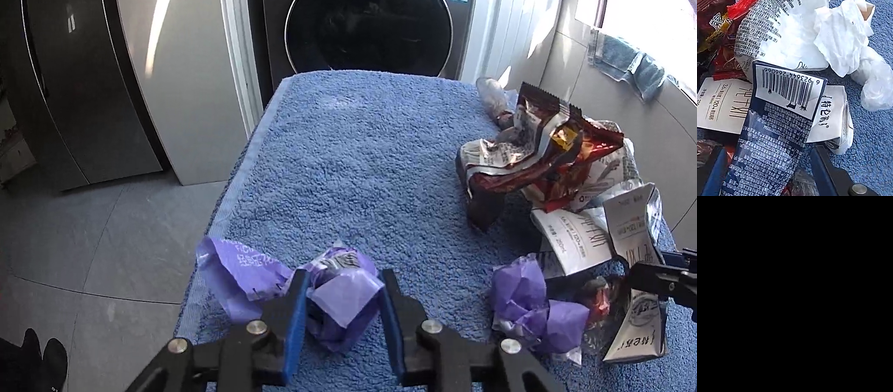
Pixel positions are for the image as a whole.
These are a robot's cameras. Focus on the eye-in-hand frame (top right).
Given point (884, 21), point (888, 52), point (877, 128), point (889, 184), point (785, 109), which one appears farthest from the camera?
point (884, 21)

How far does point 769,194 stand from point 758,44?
0.09 m

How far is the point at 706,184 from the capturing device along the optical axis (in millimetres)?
76

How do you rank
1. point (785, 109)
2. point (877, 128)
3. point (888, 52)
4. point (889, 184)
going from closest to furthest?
point (785, 109) → point (889, 184) → point (877, 128) → point (888, 52)

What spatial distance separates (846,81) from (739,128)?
0.10m

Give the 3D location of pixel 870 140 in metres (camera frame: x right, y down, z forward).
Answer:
(0.061, 0.033, 0.151)

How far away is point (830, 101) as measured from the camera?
0.470ft

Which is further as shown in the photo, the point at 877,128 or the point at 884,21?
the point at 884,21

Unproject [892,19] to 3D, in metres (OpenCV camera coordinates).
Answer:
(0.125, -0.097, 0.219)

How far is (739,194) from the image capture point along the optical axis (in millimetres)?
103

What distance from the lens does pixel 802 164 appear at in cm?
14.9

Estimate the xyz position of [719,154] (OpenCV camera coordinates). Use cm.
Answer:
(-4.0, 3.0, 10.0)

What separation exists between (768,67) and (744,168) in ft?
0.19

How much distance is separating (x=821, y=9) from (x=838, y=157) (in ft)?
0.36

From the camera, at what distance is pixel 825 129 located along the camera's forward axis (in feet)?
0.43

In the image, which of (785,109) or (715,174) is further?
(785,109)

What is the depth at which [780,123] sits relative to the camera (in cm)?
11.1

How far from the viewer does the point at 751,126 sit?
0.11 meters

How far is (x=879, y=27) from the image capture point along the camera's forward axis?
0.702ft

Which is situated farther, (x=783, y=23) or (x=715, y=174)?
(x=783, y=23)

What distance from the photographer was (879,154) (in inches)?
5.65

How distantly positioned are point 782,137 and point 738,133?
40mm

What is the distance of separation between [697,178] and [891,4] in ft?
0.95
